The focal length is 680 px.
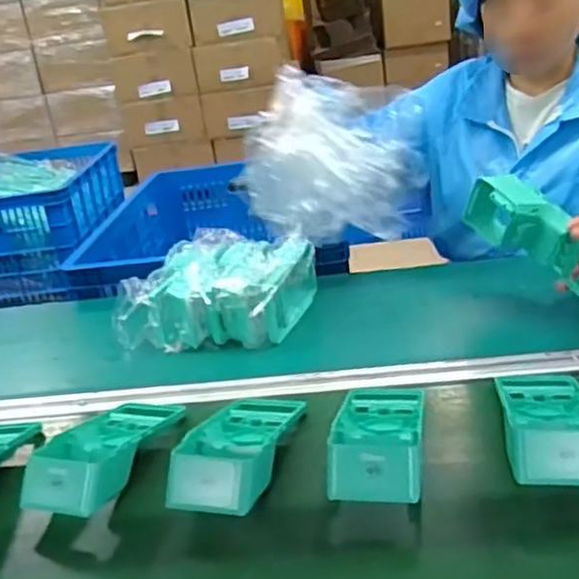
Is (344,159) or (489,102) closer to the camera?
(344,159)

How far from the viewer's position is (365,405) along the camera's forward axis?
0.71 metres

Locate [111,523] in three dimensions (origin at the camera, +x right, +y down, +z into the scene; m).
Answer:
(-0.162, 0.213, 0.621)

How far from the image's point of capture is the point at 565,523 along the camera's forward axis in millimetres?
581

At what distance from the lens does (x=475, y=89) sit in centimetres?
117.1

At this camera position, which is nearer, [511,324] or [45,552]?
[45,552]

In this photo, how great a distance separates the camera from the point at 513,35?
3.461 ft

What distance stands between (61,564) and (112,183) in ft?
6.19

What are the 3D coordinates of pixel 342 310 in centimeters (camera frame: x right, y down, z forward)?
(8.7, 3.4, 111.5)

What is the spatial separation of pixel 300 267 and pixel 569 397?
416mm

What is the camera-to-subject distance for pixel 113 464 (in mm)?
628

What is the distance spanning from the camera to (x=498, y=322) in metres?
1.01

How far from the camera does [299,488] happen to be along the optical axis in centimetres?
61.9

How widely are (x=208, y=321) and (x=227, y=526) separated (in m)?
0.35

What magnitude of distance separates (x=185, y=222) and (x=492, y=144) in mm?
879

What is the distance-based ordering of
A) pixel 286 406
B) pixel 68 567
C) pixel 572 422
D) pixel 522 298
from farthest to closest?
pixel 522 298 → pixel 286 406 → pixel 572 422 → pixel 68 567

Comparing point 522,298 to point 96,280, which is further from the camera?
point 96,280

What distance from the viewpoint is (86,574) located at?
1.856ft

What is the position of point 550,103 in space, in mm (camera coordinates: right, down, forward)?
(413, -293, 1080)

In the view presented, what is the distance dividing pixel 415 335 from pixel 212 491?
1.894ft

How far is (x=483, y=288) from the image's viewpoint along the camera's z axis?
1.01 m

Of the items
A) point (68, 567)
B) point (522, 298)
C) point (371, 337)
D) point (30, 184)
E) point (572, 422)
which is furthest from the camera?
point (30, 184)

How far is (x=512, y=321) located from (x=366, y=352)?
24.3 centimetres
